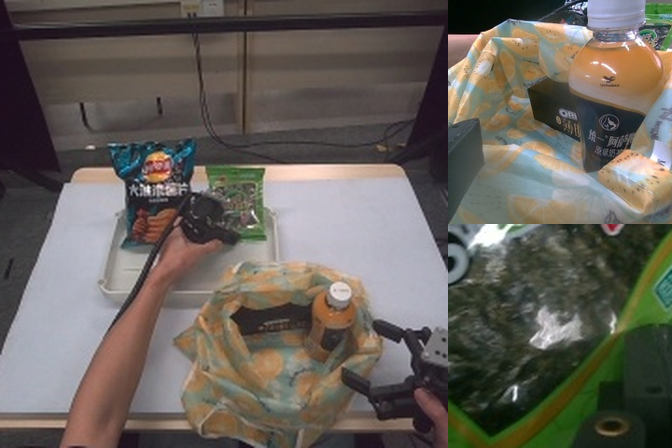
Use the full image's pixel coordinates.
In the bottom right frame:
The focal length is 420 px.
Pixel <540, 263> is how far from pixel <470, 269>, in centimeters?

Close to 1.5cm.

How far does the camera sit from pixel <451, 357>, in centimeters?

It's roughly 7.8cm from the lens.

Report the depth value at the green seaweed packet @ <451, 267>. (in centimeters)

I'd estimate 7.9cm.

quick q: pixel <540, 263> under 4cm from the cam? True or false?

False

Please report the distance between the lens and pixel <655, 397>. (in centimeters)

Pixel <655, 397> sits about 7.3cm away.

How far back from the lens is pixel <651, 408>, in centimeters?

Around 7.4cm.

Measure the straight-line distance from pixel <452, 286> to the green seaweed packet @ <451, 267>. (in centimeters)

It comes to 0.4cm.

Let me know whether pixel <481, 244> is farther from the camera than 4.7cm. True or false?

True

